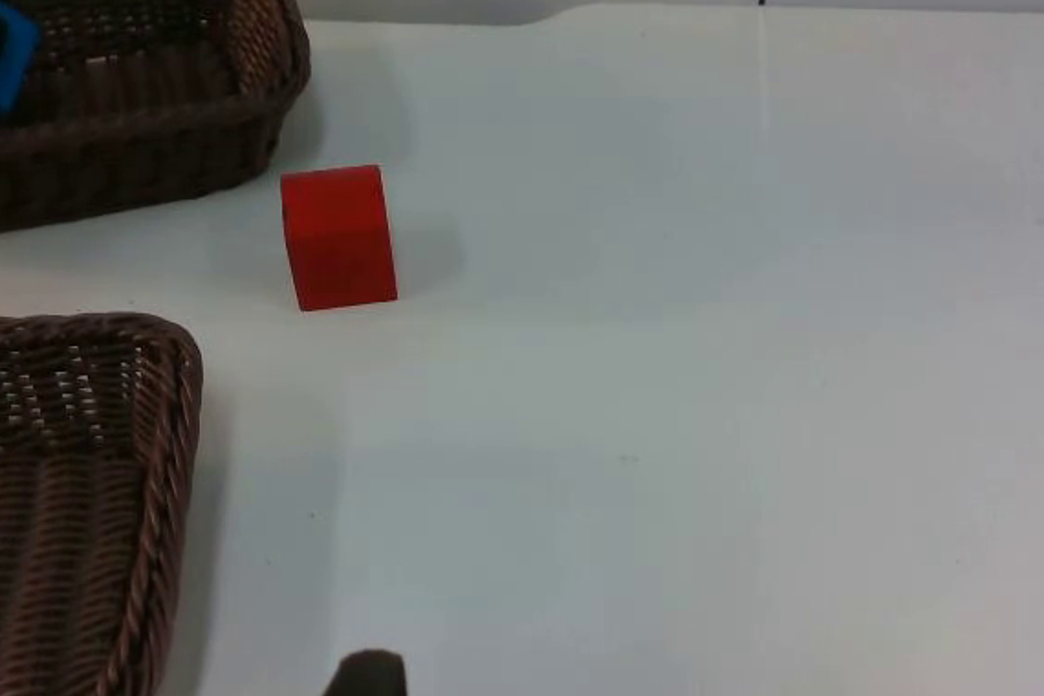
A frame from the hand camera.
Prompt: How much is the width of the red cube?
Response: 4.9 cm.

Prompt: i need the depth for the red cube
Response: 53.3 cm.

